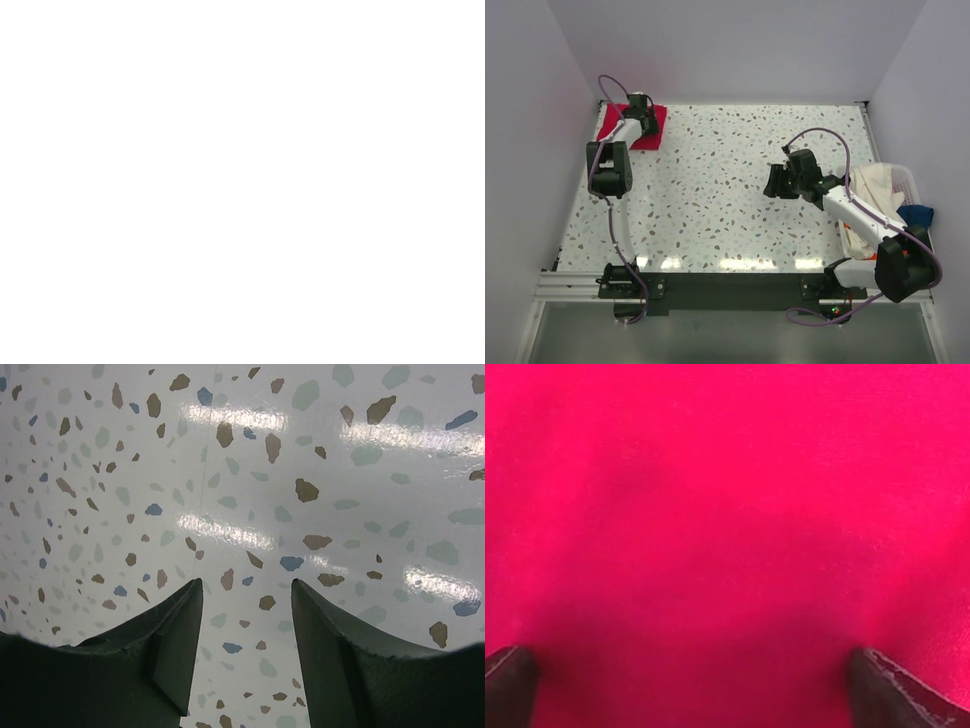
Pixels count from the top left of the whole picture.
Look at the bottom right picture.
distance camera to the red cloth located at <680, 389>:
14.0 centimeters
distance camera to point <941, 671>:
14.4 centimeters
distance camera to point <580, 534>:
14.3 centimeters
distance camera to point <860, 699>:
13.5 centimeters
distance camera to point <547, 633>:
14.7 centimeters
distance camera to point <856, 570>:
14.3 centimeters
